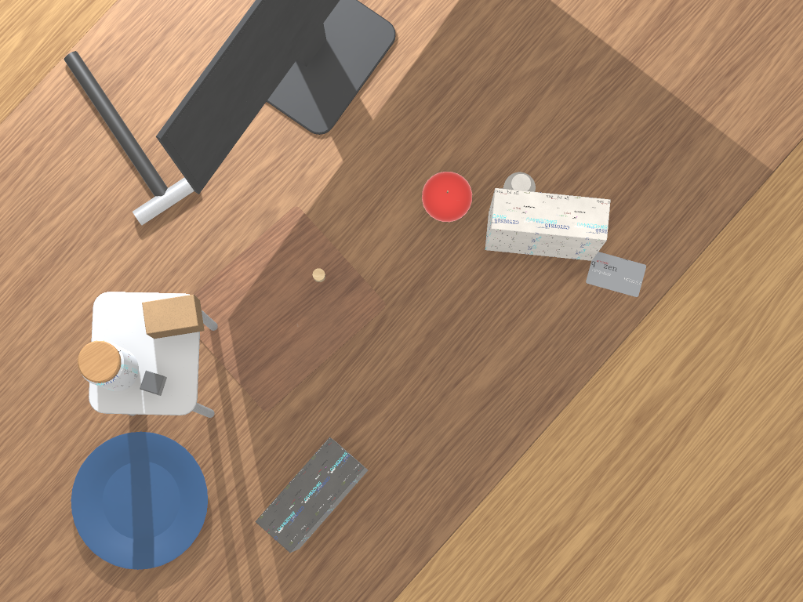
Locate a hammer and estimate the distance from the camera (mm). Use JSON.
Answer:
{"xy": [128, 146], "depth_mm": 2606}

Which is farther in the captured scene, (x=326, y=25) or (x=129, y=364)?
(x=326, y=25)

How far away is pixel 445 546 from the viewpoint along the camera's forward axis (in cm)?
346.6

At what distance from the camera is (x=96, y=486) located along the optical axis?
8.395 ft

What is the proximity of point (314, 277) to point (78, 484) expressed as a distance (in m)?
0.49

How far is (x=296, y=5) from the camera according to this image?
89.96 inches

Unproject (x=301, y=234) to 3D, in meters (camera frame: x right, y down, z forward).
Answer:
(-0.159, -0.105, 2.610)

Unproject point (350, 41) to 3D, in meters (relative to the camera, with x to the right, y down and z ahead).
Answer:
(-0.081, -0.417, 2.640)

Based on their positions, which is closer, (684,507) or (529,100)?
(529,100)

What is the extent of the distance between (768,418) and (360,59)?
1.36 m

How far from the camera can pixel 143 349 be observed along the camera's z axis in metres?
2.31

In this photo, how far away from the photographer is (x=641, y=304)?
259.6cm

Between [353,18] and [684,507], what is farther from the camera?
[684,507]

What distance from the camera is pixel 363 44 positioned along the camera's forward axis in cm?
263.9

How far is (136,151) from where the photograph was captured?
260.5 centimetres

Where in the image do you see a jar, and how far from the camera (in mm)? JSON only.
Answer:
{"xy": [107, 365], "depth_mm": 2162}

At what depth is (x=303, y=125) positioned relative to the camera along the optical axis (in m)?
2.62

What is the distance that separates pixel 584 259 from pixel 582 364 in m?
0.17

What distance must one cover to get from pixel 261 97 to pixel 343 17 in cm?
27.9
